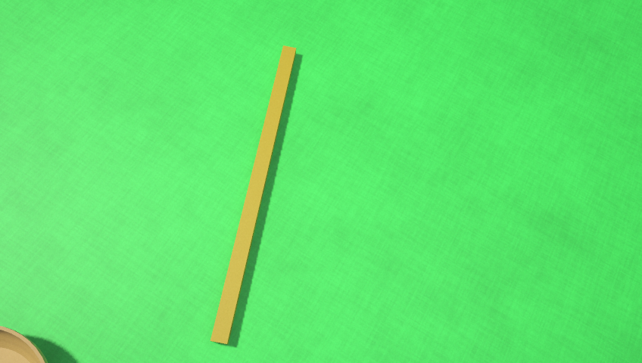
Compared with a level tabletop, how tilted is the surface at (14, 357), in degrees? 0 deg
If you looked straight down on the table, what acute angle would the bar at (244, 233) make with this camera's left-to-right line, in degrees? 80 deg
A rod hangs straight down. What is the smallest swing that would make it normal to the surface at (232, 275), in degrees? 0 deg
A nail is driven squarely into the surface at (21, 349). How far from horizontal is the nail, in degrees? 51 deg
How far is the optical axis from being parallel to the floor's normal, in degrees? 22 deg
